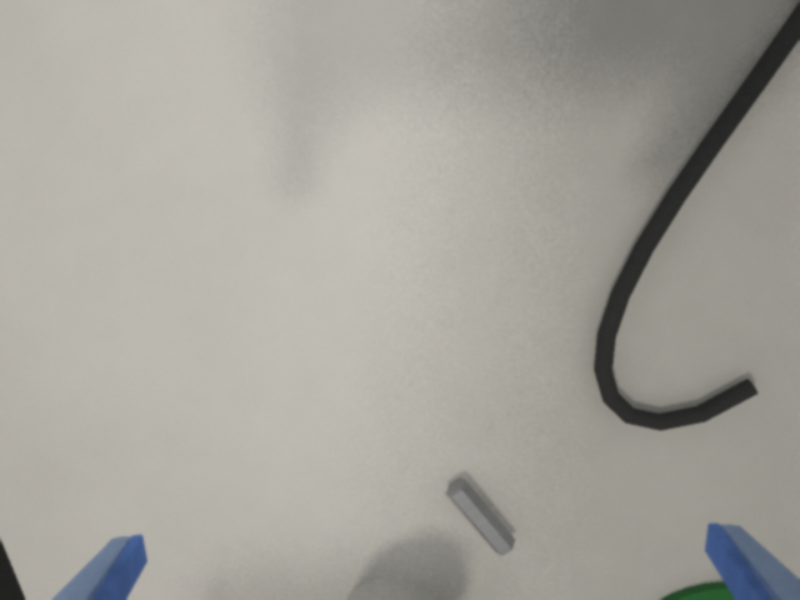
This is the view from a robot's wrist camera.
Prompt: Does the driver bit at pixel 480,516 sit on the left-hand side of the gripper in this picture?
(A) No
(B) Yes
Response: A

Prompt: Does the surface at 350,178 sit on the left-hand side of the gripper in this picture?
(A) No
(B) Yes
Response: B

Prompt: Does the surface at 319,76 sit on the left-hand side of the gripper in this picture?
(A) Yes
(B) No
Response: A

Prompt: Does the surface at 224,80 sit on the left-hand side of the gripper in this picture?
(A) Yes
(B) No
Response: A

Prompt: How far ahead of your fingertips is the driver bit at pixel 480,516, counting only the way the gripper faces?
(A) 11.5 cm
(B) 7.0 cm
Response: A

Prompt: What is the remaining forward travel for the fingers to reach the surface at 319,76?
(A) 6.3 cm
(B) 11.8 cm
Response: B

